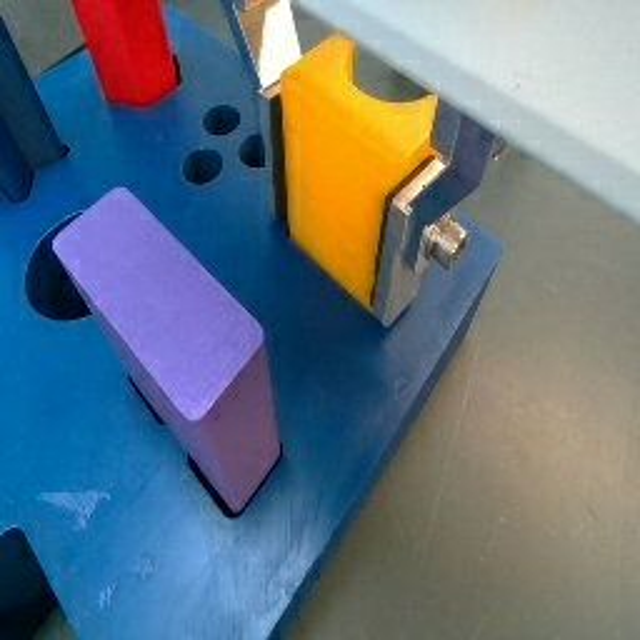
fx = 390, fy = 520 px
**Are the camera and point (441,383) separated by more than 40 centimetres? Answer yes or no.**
No

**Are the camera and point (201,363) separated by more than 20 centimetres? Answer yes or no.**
No

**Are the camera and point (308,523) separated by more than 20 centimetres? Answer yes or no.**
No

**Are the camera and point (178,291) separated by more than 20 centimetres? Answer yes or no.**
No

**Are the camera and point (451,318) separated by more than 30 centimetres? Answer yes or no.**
No

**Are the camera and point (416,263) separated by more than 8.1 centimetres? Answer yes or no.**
Yes

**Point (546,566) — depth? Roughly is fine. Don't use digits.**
Fifteen centimetres

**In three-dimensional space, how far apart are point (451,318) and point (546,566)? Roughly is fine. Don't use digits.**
Eight centimetres

